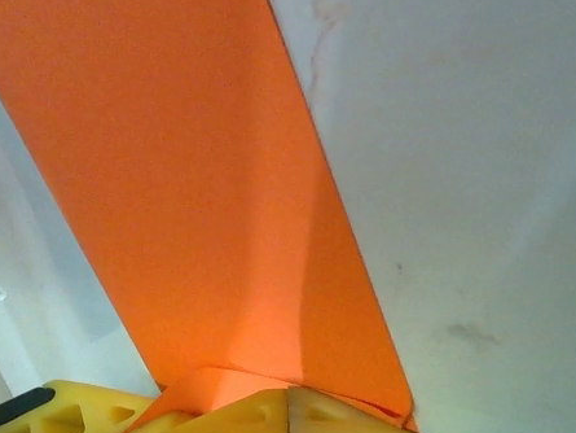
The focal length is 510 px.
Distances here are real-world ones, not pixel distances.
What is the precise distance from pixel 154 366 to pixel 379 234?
106mm

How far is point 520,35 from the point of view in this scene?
4.2 cm

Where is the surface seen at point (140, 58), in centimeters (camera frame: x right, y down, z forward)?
(-2.4, -2.6, 8.5)

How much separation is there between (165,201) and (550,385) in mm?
72

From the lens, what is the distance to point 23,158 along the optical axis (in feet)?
0.550

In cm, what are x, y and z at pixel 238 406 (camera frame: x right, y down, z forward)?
(-0.8, 3.1, 8.1)

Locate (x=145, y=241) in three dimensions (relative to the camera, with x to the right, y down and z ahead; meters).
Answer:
(-0.032, 0.006, 0.114)

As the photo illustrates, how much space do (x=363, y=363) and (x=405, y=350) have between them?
1.0 centimetres

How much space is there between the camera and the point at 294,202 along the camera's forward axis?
7.1 cm

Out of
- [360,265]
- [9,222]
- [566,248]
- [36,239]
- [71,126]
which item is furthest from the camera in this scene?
[9,222]

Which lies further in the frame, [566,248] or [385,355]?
[385,355]

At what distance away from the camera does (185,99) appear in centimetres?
8.0

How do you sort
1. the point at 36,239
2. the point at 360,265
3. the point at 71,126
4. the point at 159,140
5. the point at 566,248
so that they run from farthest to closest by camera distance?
the point at 36,239 → the point at 71,126 → the point at 159,140 → the point at 360,265 → the point at 566,248

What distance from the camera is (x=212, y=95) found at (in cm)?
7.5

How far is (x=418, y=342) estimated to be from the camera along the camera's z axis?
0.064 metres

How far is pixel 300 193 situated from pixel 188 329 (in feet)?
0.199

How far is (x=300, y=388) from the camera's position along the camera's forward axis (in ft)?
0.290

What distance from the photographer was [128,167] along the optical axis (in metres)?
0.105

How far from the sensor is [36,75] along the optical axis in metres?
0.120

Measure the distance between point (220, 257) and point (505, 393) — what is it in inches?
2.05

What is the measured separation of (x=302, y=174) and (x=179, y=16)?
2.9 cm

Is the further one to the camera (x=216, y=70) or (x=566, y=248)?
(x=216, y=70)

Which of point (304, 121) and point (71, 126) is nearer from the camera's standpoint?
point (304, 121)
